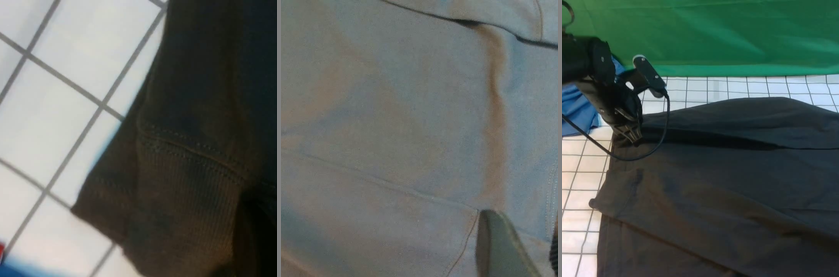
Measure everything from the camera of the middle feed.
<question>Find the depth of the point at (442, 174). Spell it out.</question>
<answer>Twenty-nine centimetres.</answer>
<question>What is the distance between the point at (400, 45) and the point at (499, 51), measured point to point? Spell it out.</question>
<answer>Nine centimetres.</answer>
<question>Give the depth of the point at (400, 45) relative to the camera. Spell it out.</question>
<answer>Twenty-nine centimetres.</answer>
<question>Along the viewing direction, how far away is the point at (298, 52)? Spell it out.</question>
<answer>Twenty-eight centimetres.</answer>
